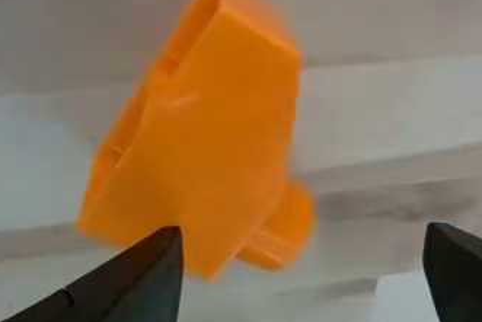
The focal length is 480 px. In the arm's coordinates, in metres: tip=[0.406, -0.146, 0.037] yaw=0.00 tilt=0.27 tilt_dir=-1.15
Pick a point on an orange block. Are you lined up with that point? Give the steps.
Orange block: at (207, 130)
Spot straight below the gripper: (289, 149)
Error right in the picture ≈ -0.023 m
Error up in the picture ≈ 0.025 m
Picture right, in the arm's axes = (cos(yaw), sin(yaw)) = (cos(0.00), sin(0.00)) = (1.000, 0.000)
Picture up, in the arm's axes = (-sin(yaw), cos(yaw)) = (0.000, 1.000)
Move = error right × picture right + error up × picture up = -0.023 × (1.000, 0.000) + 0.025 × (0.000, 1.000) = (-0.023, 0.025) m
Target = tip + move = (0.406, -0.146) + (-0.023, 0.025) = (0.383, -0.121) m
Distance to move = √((-0.023)² + 0.025²) = 0.034 m
Lined up (within 0.02 m)? 0.034 ≥ 0.02, so no
